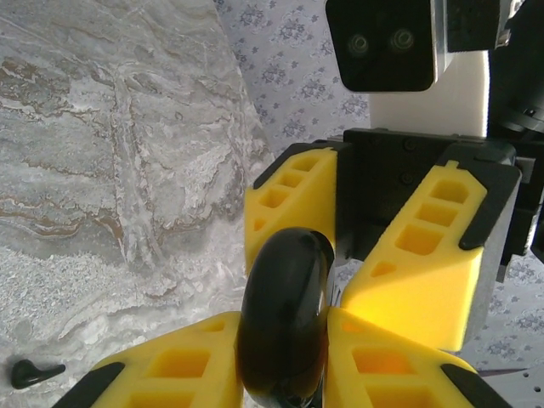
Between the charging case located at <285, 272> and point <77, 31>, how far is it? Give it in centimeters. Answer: 35.1 centimeters
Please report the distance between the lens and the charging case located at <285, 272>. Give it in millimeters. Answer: 73 millimeters
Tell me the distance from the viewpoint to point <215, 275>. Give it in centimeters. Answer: 39.9 centimeters
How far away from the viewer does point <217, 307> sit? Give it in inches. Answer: 15.2 inches
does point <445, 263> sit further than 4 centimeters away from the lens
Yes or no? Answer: yes
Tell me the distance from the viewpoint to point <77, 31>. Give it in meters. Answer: 0.312 meters
